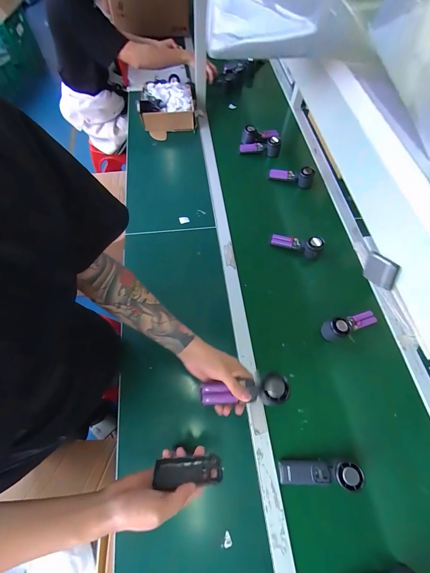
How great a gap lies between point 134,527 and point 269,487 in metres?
0.324

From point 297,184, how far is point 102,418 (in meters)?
1.302

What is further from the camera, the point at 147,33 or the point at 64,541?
the point at 147,33

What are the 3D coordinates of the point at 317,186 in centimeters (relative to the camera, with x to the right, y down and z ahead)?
(37.4, -36.5, 90.8)

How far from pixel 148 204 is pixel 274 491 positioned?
1.128 metres

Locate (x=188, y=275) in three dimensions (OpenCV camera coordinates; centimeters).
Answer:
(-8.7, -3.8, 82.0)

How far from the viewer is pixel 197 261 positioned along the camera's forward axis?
0.791 meters

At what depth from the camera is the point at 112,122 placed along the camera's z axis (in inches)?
49.61

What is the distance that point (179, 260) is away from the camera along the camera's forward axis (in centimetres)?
79.7

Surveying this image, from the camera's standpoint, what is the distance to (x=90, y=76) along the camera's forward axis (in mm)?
1155

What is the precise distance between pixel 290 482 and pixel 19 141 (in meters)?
0.688

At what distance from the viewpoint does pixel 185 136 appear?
1037 millimetres

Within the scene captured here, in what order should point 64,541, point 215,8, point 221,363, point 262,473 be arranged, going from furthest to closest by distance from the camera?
point 262,473 > point 221,363 > point 64,541 > point 215,8

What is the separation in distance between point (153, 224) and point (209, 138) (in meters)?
0.462

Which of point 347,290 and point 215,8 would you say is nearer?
point 215,8

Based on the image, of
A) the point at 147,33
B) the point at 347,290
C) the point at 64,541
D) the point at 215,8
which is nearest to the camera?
the point at 215,8

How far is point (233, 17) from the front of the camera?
20.9 cm

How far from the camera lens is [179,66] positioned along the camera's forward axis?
1.137m

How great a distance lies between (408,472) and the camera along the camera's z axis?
1.652ft

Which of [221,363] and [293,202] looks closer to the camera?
[221,363]

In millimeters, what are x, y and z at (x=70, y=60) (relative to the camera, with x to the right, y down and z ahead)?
(-642, -1009, 1105)

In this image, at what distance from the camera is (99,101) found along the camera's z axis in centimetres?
116.7

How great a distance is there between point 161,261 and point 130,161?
55.9 cm
